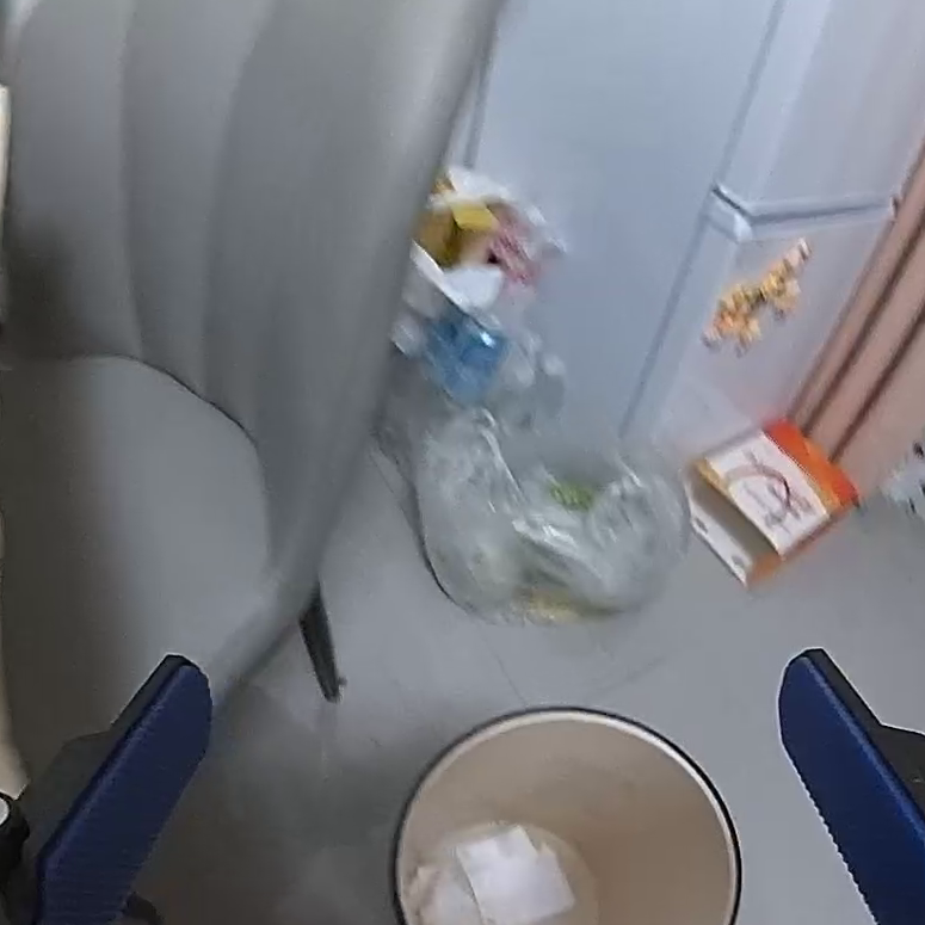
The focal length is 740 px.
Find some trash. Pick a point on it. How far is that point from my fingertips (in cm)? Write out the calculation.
Where the fingertips would meet: pixel (489, 648), depth ≈ 13.1 cm
Trash: pixel (535, 525), depth ≈ 92.9 cm
Forward = object depth - fingertip depth = 92.9 - 13.1 = 79.8 cm
Right of the fingertips ≈ 5.6 cm
Down from the fingertips ≈ 5.2 cm
Straight-line distance = √(forward² + right² + down²) = √(79.8² + 5.6² + 5.2²) = 80.2 cm
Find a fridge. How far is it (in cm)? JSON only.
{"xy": [727, 51], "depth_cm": 70.2}
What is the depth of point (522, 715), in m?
0.497
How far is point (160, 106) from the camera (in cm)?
50.8
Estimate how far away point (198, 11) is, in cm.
47.0
